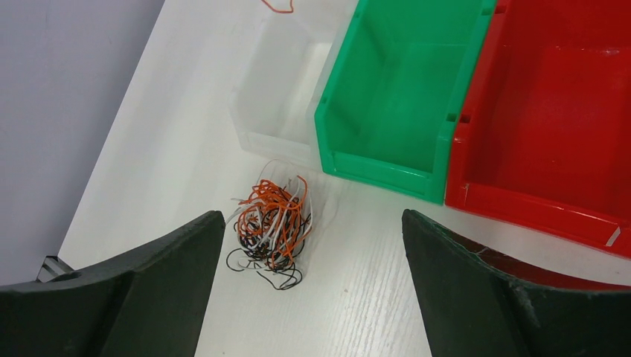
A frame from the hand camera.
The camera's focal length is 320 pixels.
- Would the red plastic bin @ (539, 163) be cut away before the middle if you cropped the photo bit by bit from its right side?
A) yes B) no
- A
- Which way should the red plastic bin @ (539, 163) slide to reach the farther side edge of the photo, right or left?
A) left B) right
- A
